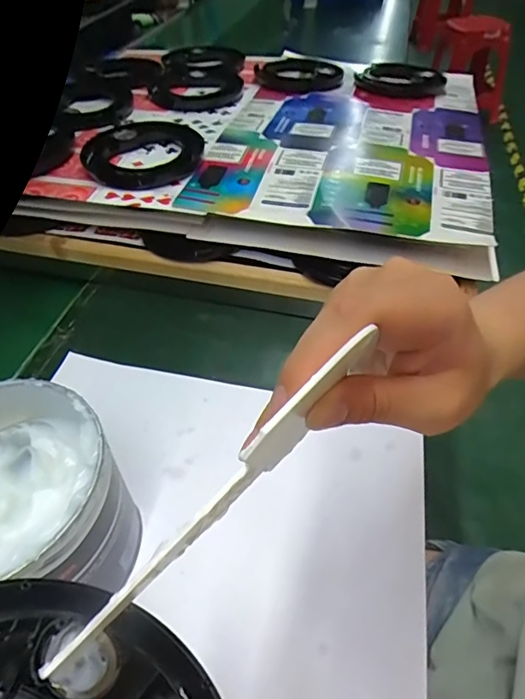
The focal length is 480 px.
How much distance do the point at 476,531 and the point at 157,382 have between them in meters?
0.969

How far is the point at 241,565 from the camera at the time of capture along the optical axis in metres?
0.307

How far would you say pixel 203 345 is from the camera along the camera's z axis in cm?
46.9

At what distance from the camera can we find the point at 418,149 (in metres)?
0.554

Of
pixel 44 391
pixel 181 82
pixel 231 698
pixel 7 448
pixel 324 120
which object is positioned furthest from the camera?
pixel 181 82

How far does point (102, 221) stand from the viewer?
50.5 cm

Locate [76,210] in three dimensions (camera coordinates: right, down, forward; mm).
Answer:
(-190, -142, 491)

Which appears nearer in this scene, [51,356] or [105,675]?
[105,675]

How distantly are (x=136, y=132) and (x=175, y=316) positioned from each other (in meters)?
0.224

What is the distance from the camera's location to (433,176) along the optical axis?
506 millimetres

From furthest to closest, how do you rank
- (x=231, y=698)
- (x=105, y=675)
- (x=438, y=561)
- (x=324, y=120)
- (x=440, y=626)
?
(x=324, y=120) → (x=438, y=561) → (x=440, y=626) → (x=231, y=698) → (x=105, y=675)

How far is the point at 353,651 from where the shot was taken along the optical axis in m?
0.287

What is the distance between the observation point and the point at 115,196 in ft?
1.622

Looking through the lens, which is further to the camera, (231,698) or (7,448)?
(7,448)

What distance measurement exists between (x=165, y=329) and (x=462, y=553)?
37.2 centimetres

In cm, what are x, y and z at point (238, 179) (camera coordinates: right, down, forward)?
(-2.4, -17.7, 50.1)

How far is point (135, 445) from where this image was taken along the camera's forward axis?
1.269 ft

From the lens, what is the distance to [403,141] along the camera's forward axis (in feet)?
1.843

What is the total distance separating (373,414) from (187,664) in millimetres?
117

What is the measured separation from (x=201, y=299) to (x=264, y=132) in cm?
22.3

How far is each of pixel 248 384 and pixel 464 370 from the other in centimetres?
27.1

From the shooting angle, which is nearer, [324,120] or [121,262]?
[121,262]

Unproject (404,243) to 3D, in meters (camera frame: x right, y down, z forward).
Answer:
(0.129, -0.097, 0.437)
